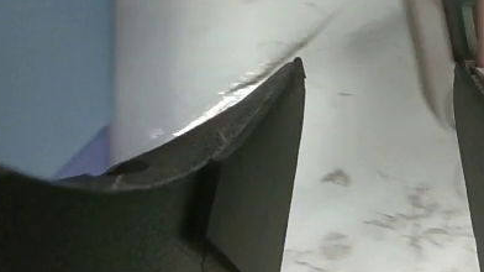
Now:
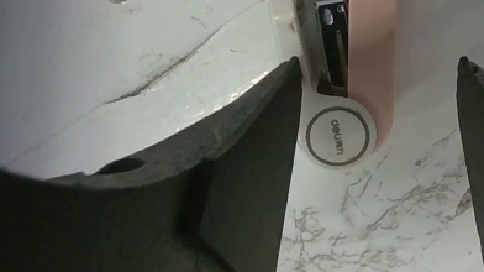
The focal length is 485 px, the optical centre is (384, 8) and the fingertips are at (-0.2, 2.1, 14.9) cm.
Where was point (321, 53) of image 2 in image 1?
[452, 27]
